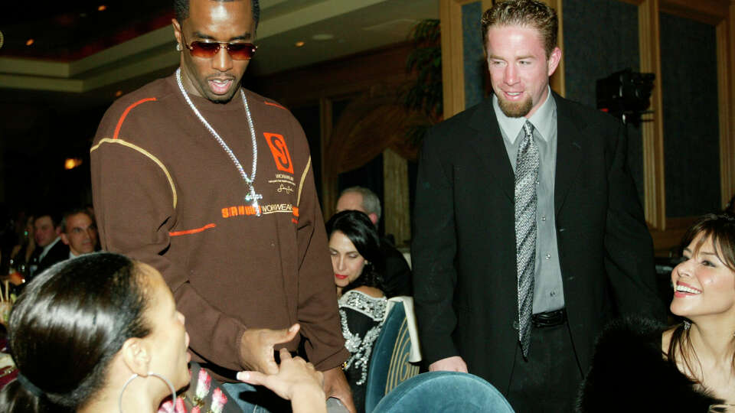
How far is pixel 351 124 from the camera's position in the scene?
8.38 m

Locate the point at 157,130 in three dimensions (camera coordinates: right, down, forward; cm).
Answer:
(-44, -16, 140)

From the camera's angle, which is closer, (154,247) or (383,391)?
(154,247)

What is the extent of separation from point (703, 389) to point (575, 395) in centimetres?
34

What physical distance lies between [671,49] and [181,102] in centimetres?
511

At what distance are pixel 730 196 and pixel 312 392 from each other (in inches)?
235

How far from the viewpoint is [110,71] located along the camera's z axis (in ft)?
31.8

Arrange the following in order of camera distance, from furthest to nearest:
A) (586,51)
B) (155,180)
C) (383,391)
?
(586,51), (383,391), (155,180)

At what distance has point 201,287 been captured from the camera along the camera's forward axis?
4.58ft

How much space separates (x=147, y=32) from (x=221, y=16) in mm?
7818

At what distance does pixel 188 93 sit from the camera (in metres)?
1.50

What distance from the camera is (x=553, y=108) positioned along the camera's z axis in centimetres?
200

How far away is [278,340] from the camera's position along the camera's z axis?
121 centimetres

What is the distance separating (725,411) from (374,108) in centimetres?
666

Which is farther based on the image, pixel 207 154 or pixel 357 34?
pixel 357 34

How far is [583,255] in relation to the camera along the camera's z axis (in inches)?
74.2

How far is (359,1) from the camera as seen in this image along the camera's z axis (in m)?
6.15

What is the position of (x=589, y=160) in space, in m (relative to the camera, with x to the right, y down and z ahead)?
(0.63, -0.13, 1.92)

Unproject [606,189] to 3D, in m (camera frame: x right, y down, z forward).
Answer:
(0.69, -0.05, 1.94)

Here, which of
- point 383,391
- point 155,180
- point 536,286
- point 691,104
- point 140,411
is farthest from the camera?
point 691,104

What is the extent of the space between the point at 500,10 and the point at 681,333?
107 cm

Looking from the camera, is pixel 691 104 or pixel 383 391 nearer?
pixel 383 391

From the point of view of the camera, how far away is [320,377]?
1.25 metres
